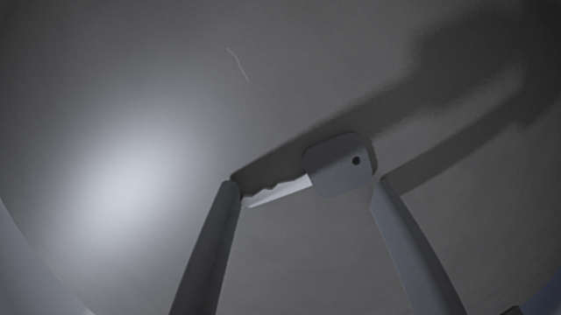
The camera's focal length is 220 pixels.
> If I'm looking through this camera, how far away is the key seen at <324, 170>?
The key seen at <324, 170> sits about 9.0 cm away.
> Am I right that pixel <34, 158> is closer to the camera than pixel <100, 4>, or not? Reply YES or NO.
NO
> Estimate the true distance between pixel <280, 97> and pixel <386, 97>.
roughly 4.2 cm
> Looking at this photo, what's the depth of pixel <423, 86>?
The camera is 7.5 cm from pixel <423, 86>.
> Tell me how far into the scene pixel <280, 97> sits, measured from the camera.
Roughly 8.1 cm from the viewpoint.
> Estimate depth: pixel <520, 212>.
Approximately 10.6 cm.
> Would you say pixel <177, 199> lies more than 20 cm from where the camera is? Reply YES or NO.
NO
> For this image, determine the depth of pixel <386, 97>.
The camera is 7.9 cm from pixel <386, 97>.
